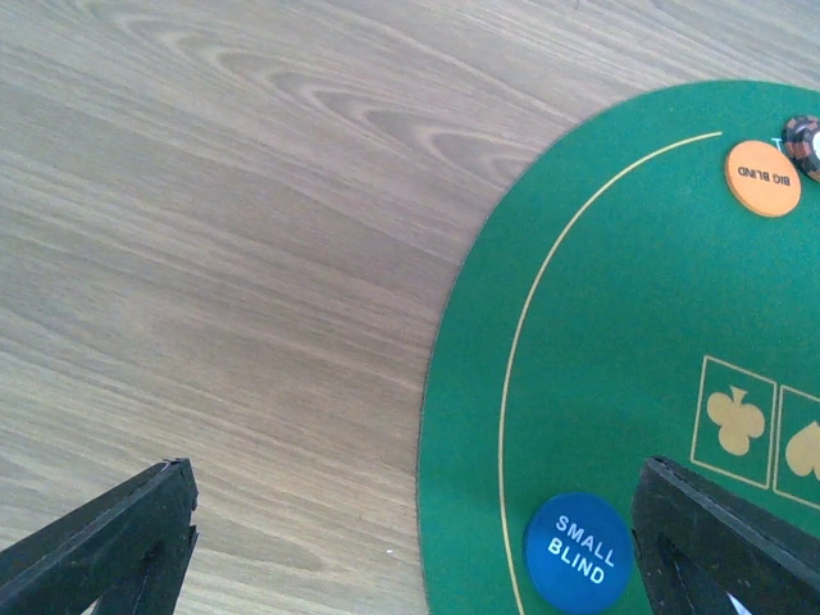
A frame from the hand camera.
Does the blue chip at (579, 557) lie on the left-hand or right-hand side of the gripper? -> right
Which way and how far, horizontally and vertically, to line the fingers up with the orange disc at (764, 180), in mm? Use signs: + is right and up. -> (208, 17)
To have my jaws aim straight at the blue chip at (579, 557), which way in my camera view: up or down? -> down
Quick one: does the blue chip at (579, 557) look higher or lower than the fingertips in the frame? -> Lower.
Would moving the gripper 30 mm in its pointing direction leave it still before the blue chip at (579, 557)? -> Yes.
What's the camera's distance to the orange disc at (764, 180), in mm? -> 292
